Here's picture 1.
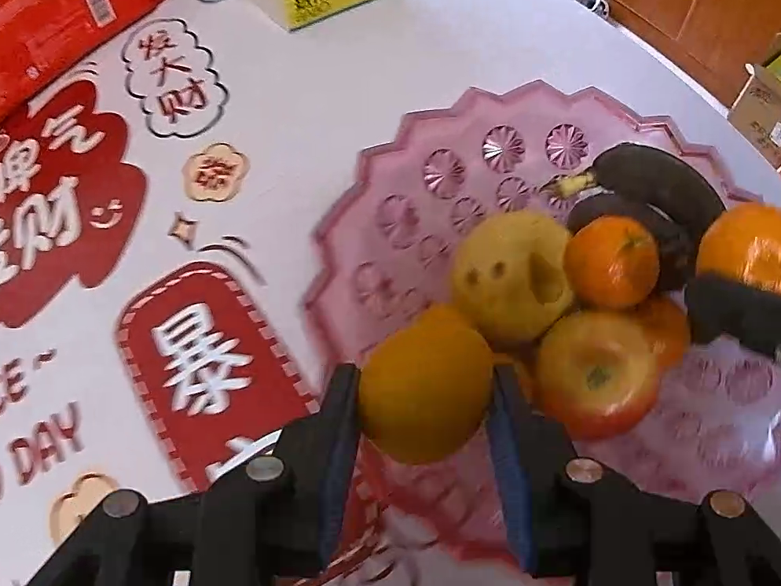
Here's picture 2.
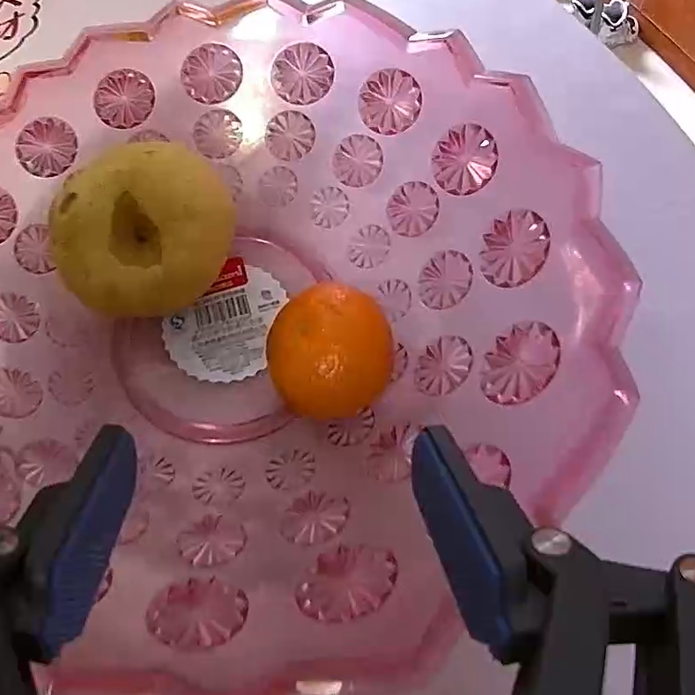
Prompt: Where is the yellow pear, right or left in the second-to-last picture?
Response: Right.

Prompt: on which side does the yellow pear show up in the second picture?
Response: Left.

